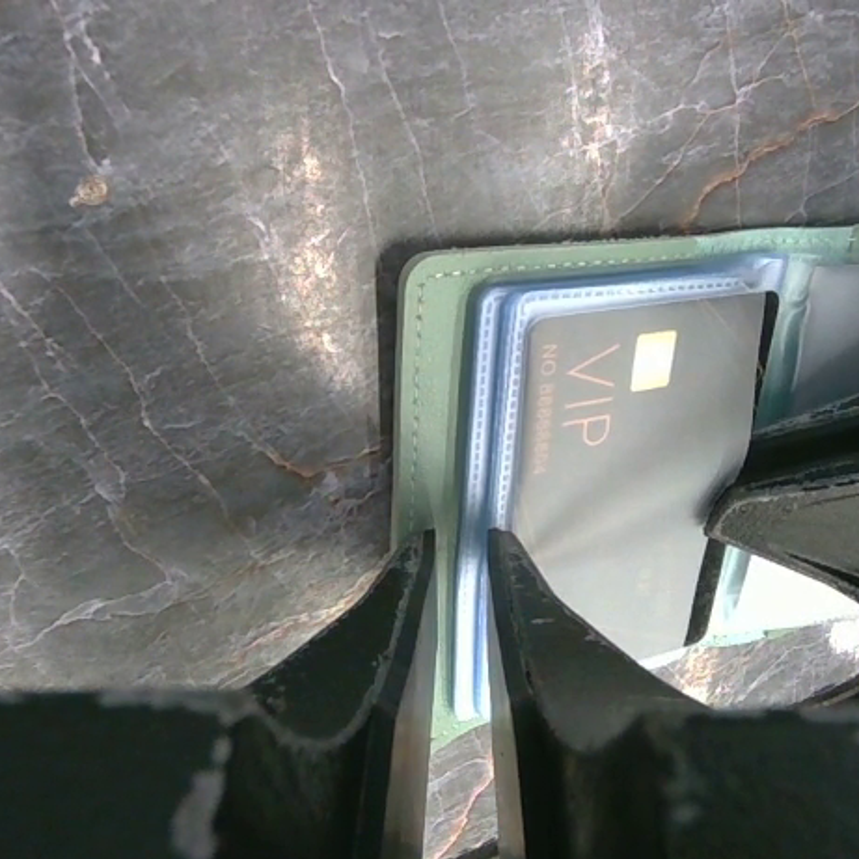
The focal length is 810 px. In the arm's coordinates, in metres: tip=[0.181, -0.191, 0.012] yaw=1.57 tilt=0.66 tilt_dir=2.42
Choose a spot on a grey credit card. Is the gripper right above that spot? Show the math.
Grey credit card: at (636, 401)
Spot straight below the gripper: (444, 534)
Error right in the image: about 0.032 m
Error up in the image: about 0.026 m
Image right, in the arm's axes = (cos(yaw), sin(yaw)) = (cos(1.57), sin(1.57)) = (0.001, 1.000)
Image up, in the arm's axes = (-sin(yaw), cos(yaw)) = (-1.000, 0.001)
Move = error right * image right + error up * image up = 0.032 * (0.001, 1.000) + 0.026 * (-1.000, 0.001) = (-0.026, 0.032) m
New position = tip + move = (0.181, -0.191) + (-0.026, 0.032) = (0.155, -0.159) m
Distance to move = sqrt((-0.026)^2 + 0.032^2) = 0.041 m
Lined up (within 0.02 m)? 0.041 >= 0.02, so no
